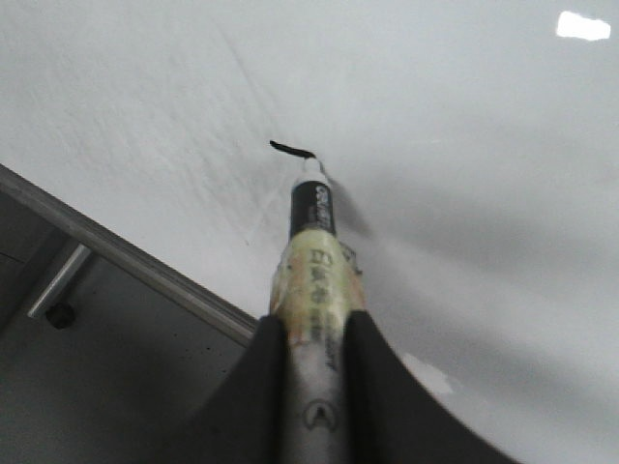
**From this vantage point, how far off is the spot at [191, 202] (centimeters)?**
24 cm.

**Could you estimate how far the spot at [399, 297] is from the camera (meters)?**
0.19 m.

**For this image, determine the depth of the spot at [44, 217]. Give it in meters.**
0.31 m.

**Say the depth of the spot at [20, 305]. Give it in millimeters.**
1296 mm.

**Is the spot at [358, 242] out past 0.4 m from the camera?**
No.

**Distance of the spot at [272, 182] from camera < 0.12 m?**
No.

